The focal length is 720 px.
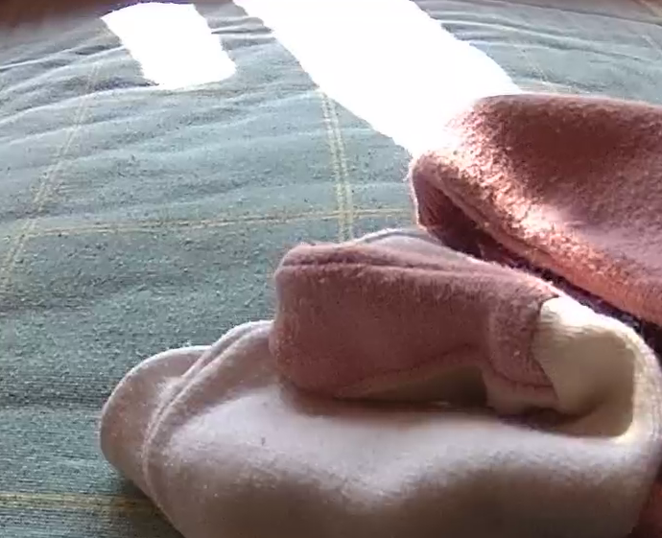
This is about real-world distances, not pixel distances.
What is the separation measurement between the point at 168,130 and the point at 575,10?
1.406 ft

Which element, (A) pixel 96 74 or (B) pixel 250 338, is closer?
(B) pixel 250 338

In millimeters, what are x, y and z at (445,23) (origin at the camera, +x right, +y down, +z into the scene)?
(93, -204, 562)

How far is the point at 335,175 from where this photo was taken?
374mm

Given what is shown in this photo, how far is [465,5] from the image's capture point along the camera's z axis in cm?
60.5

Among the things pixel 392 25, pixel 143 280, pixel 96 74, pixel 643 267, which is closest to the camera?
pixel 643 267

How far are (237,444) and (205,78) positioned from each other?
35.2cm

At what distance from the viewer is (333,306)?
0.192 m

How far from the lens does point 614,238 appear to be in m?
0.170

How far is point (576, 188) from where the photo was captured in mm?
185

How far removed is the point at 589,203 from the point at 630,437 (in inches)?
2.86

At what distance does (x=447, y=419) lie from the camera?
0.163 meters

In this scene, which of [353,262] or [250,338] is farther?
[250,338]

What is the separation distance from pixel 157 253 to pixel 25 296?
0.065 meters

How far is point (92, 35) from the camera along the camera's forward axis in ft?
1.846

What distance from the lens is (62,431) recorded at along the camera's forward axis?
25.3 cm

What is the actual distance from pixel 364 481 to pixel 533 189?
9.2cm

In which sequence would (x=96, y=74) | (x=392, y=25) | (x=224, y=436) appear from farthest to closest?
(x=392, y=25), (x=96, y=74), (x=224, y=436)

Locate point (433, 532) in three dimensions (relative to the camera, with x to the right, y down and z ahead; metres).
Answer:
(0.021, 0.054, 0.138)

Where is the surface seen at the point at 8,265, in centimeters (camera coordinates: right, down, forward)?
(-15.5, -0.6, 32.2)

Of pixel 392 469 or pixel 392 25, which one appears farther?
pixel 392 25

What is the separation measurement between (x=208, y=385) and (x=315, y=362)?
0.120 ft

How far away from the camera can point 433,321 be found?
172 millimetres
